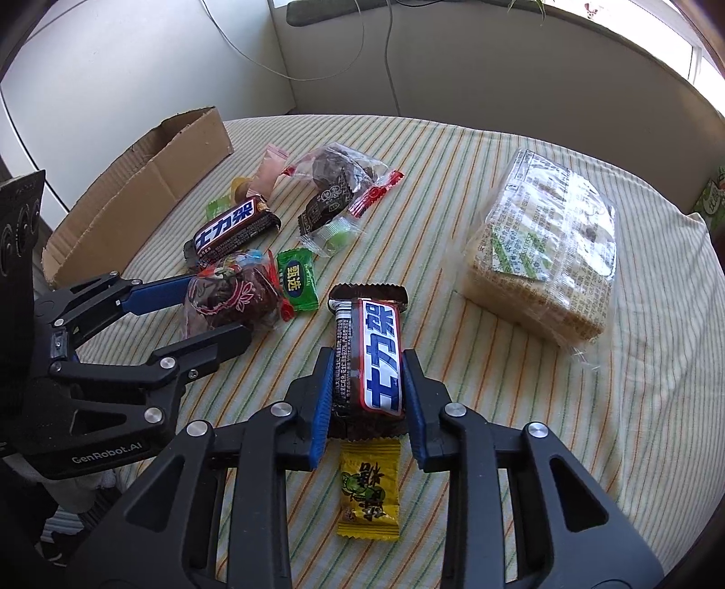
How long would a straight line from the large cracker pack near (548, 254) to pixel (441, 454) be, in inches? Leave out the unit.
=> 3.9
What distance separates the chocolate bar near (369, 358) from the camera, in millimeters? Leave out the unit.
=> 108
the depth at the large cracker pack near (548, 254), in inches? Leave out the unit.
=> 4.2
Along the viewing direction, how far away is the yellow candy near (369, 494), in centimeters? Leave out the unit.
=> 8.8
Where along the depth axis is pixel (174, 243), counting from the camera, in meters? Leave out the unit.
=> 0.203
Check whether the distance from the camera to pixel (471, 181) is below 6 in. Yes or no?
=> No.
